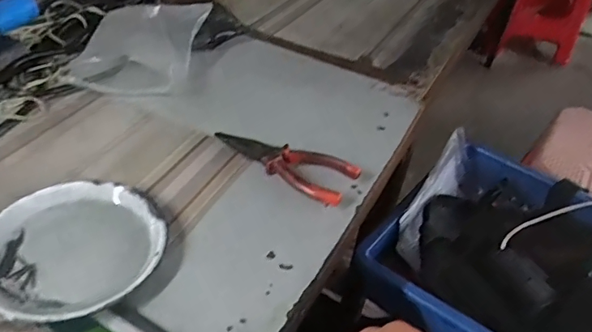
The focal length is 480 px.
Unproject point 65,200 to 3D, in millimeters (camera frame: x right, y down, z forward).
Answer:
(-192, 29, 396)

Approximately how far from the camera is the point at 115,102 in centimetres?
51.7

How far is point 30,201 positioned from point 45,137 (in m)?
0.103

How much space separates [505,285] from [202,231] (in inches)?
12.74

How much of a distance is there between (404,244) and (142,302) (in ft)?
1.098

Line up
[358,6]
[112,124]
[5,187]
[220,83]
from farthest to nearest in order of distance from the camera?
[358,6] > [220,83] > [112,124] > [5,187]

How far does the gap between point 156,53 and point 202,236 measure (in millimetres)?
262

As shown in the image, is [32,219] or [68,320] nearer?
[68,320]

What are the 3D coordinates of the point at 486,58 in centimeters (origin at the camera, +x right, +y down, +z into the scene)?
(101.9, -57.3, 253.6)

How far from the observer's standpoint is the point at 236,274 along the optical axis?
372 millimetres

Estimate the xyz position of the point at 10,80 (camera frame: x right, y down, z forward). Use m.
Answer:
(-0.320, -0.096, 0.534)

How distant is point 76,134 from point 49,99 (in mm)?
78

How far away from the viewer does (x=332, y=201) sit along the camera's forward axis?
1.402 ft

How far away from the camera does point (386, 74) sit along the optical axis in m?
0.647

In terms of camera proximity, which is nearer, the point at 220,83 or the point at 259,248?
the point at 259,248

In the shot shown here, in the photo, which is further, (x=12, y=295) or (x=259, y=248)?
(x=259, y=248)

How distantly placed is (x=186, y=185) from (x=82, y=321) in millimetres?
150

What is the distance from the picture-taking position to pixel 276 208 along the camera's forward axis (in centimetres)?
42.5

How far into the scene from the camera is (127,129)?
19.12 inches

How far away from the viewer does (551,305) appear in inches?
18.55

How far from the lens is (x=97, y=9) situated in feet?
2.168

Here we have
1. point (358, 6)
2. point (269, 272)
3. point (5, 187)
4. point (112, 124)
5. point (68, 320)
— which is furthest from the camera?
point (358, 6)

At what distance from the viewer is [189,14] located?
60.8 cm
